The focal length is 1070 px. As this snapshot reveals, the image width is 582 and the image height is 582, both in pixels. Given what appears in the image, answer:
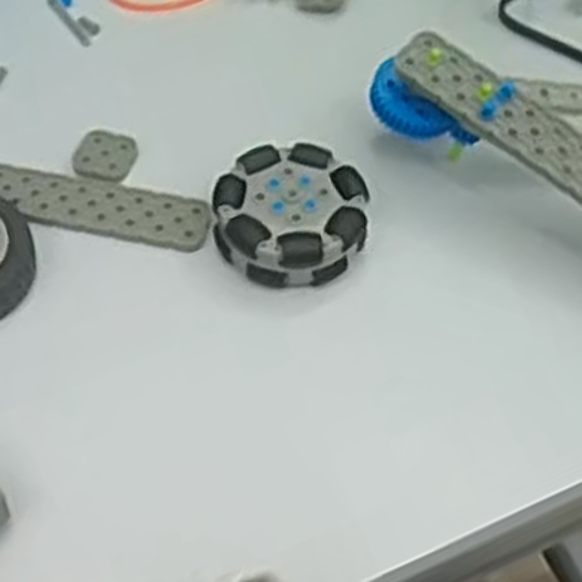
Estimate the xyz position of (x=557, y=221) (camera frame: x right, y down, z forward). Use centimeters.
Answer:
(11.1, -2.9, 45.5)

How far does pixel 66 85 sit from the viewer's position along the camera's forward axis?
1.614ft

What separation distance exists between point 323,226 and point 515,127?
86 mm

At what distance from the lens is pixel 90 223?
440mm

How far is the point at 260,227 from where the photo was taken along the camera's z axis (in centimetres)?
41.8

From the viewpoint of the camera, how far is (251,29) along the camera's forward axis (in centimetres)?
52.2

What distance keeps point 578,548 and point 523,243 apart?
532mm

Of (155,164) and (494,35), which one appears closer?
(155,164)

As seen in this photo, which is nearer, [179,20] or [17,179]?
[17,179]

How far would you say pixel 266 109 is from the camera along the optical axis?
484 mm

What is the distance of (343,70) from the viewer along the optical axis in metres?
0.50

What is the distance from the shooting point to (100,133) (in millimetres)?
468

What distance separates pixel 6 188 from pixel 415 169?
0.580 ft

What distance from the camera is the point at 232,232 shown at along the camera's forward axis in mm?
420

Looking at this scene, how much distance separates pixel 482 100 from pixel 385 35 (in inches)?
4.02

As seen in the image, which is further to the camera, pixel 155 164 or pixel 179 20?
pixel 179 20

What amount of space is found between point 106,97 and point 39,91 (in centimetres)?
3.2

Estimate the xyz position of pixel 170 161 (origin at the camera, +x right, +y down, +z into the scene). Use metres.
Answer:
(-0.052, -0.056, 0.463)

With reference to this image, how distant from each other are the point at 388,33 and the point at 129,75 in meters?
0.13

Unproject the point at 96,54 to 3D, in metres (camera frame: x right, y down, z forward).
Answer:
(-0.093, -0.113, 0.507)

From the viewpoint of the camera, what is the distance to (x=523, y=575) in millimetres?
1071
